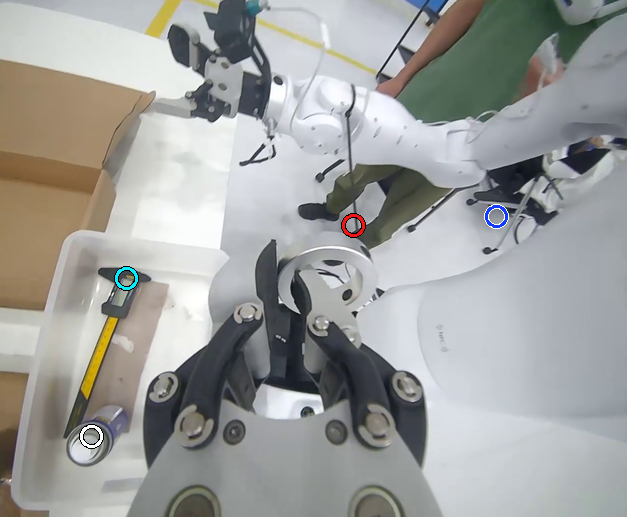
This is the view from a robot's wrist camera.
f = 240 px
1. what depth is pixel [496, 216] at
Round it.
approx. 256 centimeters
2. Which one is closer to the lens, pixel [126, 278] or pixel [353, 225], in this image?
pixel [126, 278]
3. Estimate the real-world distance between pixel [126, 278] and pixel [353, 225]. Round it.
approx. 143 centimeters
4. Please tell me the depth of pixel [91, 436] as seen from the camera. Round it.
approx. 20 centimeters
